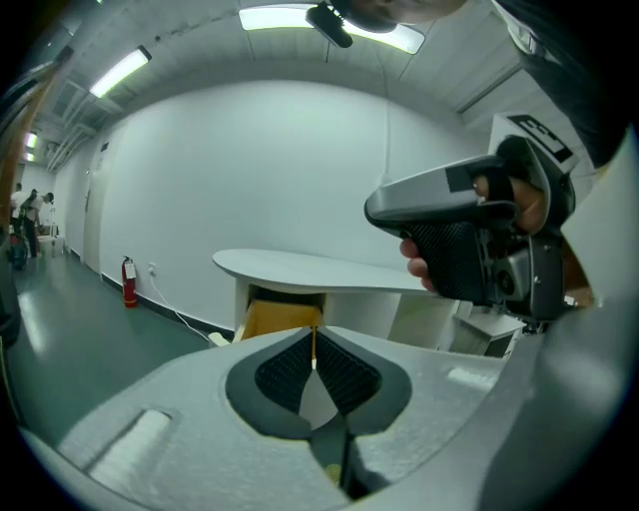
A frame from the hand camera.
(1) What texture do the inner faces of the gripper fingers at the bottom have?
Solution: A black, ridged texture
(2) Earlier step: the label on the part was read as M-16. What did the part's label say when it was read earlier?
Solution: M-16
(3) Please compare the surface at (431,202) and the point at (280,317) and say which is nearer to the camera.
Solution: The surface at (431,202).
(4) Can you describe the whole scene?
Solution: A fisheye view shows a room with white walls, a smooth dark floor and bright ceiling lights, with a curved white tabletop near the wall. A person on the right holds a grey and black handheld device, and gripper fingers are in the foreground. A few people can be seen far off on the left.
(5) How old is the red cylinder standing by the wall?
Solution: The photo doesn't show how old it is.
